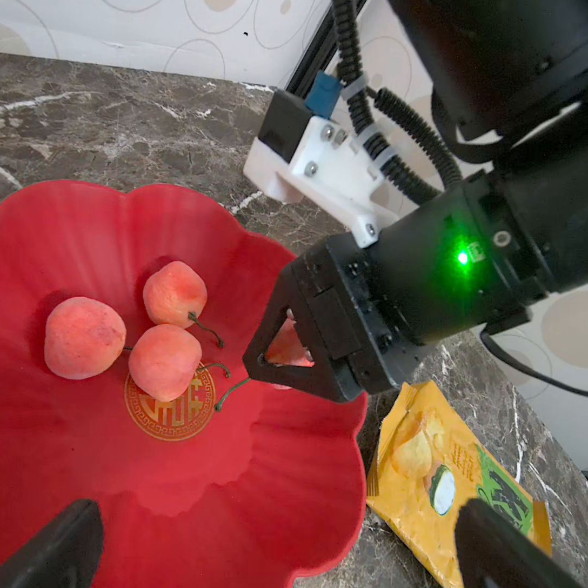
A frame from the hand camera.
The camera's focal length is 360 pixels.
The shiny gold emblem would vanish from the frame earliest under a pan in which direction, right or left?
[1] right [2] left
[1]
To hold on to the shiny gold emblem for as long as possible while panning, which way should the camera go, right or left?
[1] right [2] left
[2]
